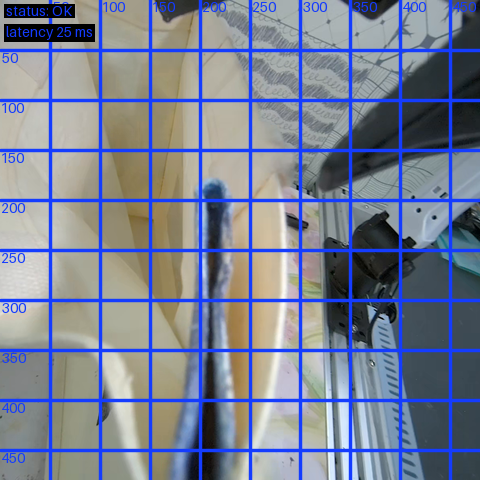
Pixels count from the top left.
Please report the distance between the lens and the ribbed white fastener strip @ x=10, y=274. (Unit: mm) About 90mm from the camera.
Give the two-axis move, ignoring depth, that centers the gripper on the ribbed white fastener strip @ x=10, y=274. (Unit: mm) Jog 64mm to the left and 36mm up.
